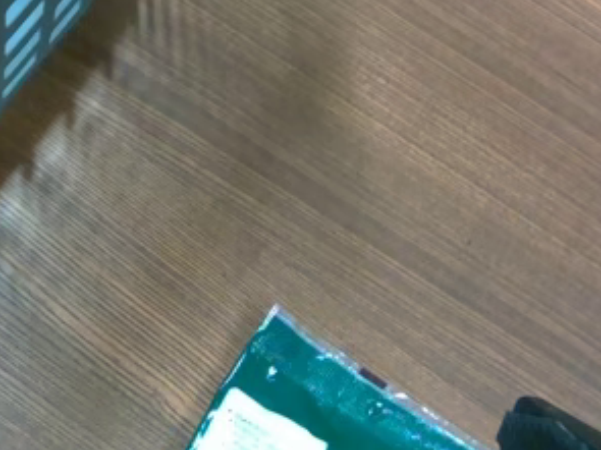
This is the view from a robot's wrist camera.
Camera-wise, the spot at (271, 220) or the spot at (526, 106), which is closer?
The spot at (271, 220).
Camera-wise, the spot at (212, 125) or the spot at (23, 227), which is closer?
The spot at (23, 227).
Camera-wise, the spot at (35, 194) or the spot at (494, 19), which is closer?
The spot at (35, 194).
